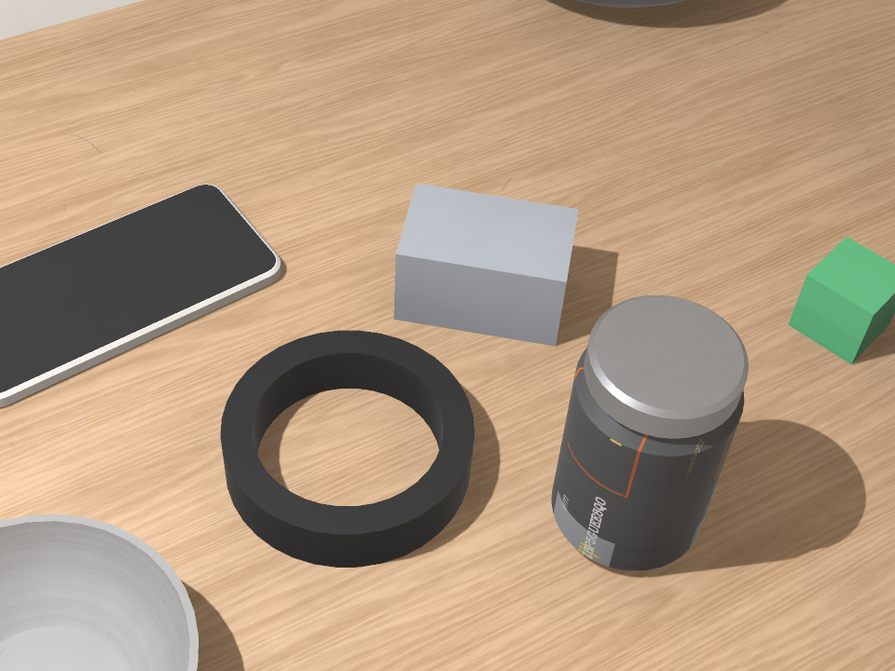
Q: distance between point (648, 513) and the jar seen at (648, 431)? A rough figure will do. ~5 cm
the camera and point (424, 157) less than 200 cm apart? yes
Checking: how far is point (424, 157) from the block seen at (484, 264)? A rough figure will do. ~12 cm
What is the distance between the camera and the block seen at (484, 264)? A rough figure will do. ~56 cm
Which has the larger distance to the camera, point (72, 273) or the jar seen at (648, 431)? point (72, 273)
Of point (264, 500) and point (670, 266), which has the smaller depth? point (264, 500)
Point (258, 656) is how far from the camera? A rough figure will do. ~49 cm
